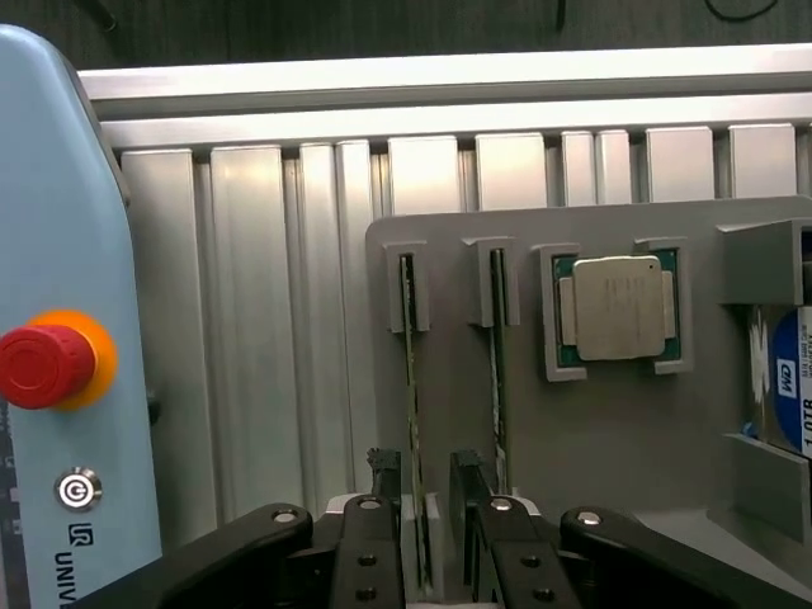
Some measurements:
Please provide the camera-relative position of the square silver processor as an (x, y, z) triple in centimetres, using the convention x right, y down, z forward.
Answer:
(8.7, -0.5, 20.9)
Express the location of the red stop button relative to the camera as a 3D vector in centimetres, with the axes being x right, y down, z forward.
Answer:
(-12.0, 1.7, 16.6)
